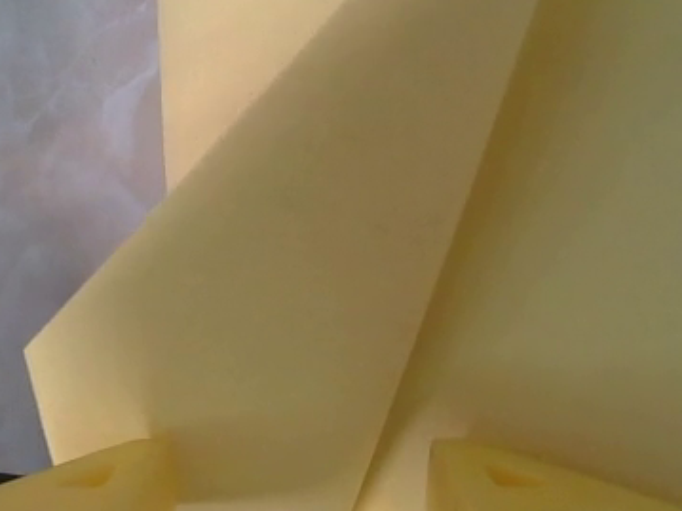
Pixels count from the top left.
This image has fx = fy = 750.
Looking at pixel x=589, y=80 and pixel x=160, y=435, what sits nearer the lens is pixel x=589, y=80.
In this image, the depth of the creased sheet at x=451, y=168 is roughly 89 millimetres.
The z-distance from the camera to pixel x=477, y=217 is 90 millimetres.
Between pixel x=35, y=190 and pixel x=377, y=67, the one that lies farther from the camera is pixel x=35, y=190.
